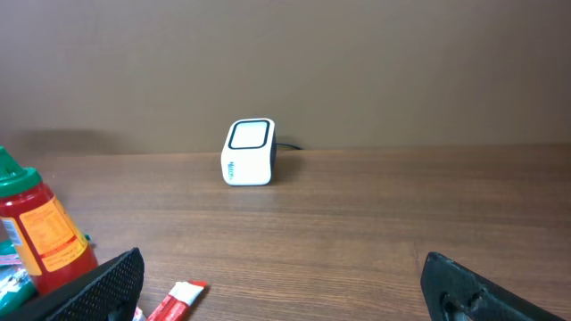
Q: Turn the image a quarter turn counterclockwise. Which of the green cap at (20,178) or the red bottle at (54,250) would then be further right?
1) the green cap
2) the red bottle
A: 2)
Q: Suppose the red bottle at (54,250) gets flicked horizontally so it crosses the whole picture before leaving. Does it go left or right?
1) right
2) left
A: 1)
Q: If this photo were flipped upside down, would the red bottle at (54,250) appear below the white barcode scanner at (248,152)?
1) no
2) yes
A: 1)
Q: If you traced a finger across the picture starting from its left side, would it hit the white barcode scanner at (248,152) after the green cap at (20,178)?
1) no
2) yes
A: 2)
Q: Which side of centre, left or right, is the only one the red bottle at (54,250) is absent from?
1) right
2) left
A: 1)
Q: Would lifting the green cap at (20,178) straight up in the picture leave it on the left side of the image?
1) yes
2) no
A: 1)
